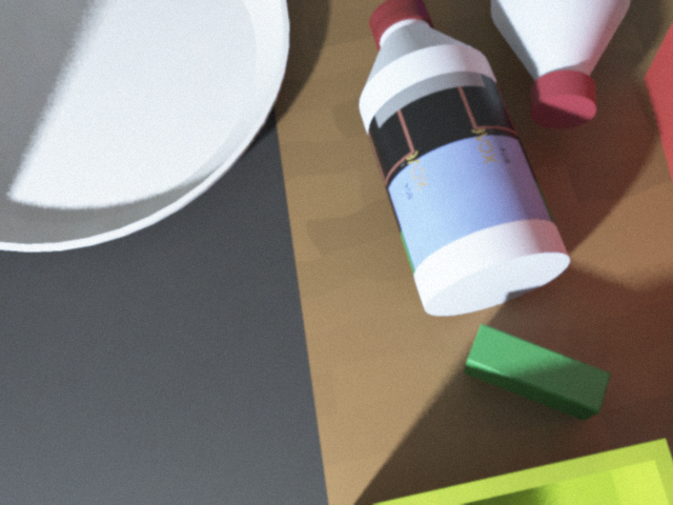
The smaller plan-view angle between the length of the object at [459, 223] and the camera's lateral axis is 75°.
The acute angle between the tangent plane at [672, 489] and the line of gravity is 90°.
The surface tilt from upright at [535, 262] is 0°.
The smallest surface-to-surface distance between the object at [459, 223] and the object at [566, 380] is 1.3 cm.
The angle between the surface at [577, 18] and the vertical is 60°.
